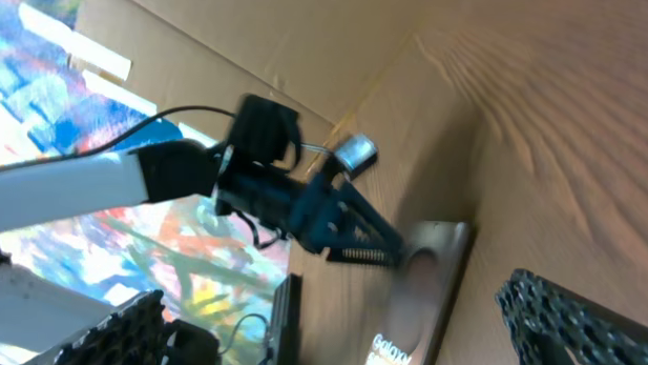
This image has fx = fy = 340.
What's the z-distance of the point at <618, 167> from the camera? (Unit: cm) 22.1cm
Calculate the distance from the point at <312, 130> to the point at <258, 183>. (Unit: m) 0.505m
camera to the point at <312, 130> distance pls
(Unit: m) 0.841m
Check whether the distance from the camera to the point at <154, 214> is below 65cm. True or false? False
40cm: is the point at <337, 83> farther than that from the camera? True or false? True
